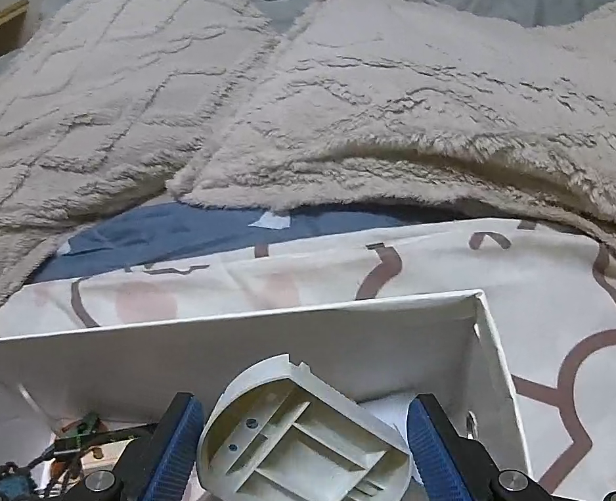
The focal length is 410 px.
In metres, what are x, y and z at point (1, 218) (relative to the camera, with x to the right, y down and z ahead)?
(-0.334, -0.046, 0.352)

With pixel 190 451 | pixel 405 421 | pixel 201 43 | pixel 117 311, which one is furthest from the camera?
pixel 201 43

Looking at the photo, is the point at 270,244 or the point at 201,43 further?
the point at 201,43

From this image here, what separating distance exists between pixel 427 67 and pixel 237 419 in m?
0.34

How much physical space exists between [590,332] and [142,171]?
45.2 centimetres

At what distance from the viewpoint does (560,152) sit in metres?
0.24

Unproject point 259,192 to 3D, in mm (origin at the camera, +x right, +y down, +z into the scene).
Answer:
(-42, -50, 349)

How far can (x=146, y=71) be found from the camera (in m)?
0.43

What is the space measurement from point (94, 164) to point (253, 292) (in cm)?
26.7

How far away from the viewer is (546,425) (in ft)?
0.62

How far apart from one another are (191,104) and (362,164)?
24.0 centimetres

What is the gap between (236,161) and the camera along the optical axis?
14.16 inches

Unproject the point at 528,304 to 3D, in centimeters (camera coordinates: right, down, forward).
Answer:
(14.5, 3.2, 23.6)

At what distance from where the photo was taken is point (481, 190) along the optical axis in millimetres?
274

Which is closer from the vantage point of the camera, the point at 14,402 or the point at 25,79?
the point at 14,402

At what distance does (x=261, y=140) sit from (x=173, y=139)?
5.40 inches

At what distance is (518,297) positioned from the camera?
0.783 feet

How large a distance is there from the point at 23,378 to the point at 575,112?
17.43 inches

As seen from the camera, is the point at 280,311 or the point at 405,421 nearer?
the point at 280,311

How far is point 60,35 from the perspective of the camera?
0.43 metres

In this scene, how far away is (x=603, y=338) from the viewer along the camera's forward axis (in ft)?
0.70

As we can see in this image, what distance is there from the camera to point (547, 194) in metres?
0.26

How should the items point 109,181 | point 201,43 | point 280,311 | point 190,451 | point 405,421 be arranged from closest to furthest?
1. point 190,451
2. point 280,311
3. point 405,421
4. point 109,181
5. point 201,43
